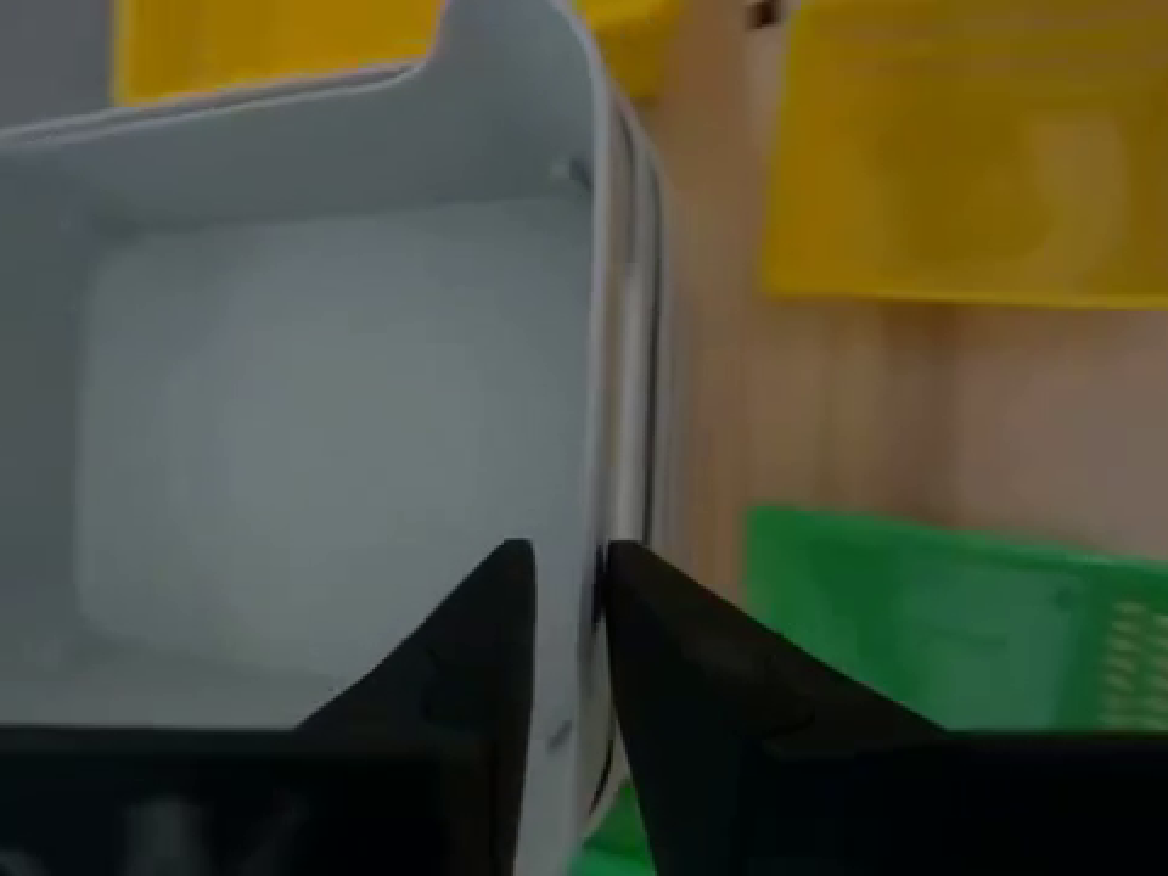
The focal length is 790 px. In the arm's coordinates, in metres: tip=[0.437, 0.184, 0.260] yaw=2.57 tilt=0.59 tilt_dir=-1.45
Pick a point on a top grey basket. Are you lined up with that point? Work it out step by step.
Top grey basket: at (212, 417)
Where the gripper would land: (754, 542)
Gap right in the picture: about -0.127 m
Gap up in the picture: about 0.038 m
Picture right, in the arm's axes = (cos(yaw), sin(yaw)) = (cos(2.57), sin(2.57)) = (-0.841, 0.541)
Picture up, in the arm's axes = (-sin(yaw), cos(yaw)) = (-0.541, -0.841)
Move = gap right * picture right + gap up * picture up = -0.127 * (-0.841, 0.541) + 0.038 * (-0.541, -0.841) = (0.086, -0.101) m
Target = tip + move = (0.437, 0.184) + (0.086, -0.101) = (0.523, 0.083) m
Length of the move = sqrt(0.086^2 + (-0.101)^2) = 0.133 m
Lined up (within 0.02 m)? 0.133 >= 0.02, so no
